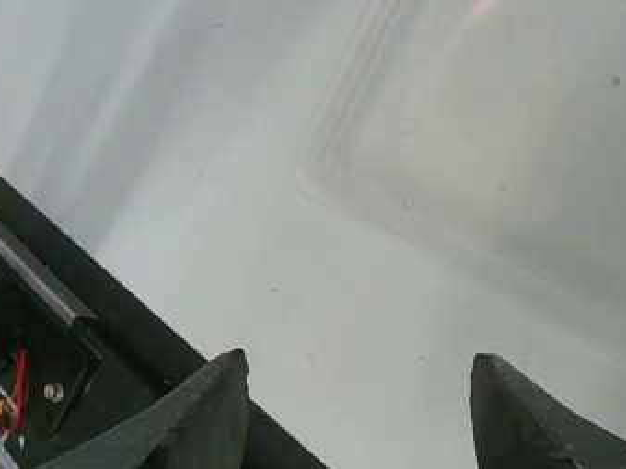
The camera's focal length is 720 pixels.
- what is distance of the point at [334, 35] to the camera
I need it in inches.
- 17.7 in
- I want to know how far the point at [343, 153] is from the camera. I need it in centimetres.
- 42.7 cm
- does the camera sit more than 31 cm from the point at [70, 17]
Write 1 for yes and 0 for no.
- 1
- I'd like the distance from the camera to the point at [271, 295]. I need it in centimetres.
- 43.7 cm
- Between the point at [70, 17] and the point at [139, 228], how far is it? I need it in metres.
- 0.212 m
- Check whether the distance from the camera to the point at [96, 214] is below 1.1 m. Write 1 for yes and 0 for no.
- 1
